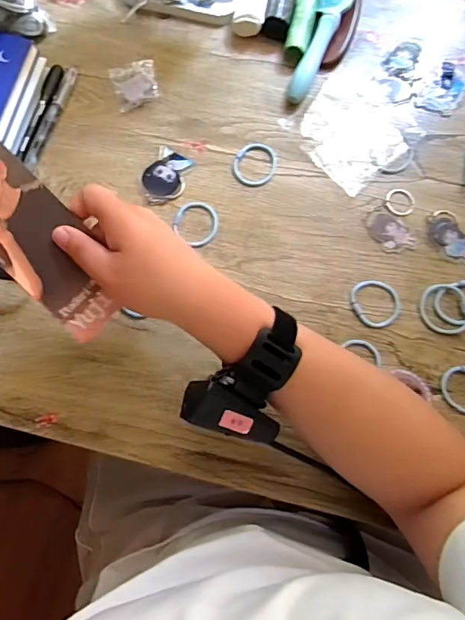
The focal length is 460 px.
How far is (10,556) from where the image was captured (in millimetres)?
1117

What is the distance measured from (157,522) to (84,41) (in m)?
0.541

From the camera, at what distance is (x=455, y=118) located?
511 mm

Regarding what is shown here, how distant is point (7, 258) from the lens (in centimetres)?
33.5

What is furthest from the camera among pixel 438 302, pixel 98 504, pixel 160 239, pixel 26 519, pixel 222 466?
pixel 26 519

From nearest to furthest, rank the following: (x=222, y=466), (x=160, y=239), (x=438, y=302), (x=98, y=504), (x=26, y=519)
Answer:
(x=160, y=239) < (x=222, y=466) < (x=438, y=302) < (x=98, y=504) < (x=26, y=519)

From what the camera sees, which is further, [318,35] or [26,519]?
[26,519]

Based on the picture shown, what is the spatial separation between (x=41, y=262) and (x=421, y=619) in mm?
323

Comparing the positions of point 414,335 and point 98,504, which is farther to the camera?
point 98,504

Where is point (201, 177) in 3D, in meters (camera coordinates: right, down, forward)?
(-0.033, -0.140, 0.477)

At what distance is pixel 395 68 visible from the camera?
51.2 cm

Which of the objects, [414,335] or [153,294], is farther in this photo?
[414,335]

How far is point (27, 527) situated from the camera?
1.129 m

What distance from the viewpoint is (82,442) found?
1.375 ft

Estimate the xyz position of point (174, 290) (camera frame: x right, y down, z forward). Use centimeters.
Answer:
(-4.0, -1.4, 31.7)

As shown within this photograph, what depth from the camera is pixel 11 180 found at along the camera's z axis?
32.7 centimetres

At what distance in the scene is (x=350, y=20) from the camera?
1.679ft

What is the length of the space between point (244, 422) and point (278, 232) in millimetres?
215

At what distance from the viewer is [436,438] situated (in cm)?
34.3

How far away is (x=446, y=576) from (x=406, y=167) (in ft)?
1.247

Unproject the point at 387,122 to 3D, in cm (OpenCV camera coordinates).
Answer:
(17.2, -20.8, 50.2)

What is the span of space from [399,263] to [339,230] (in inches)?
2.73

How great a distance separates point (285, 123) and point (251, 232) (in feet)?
0.443
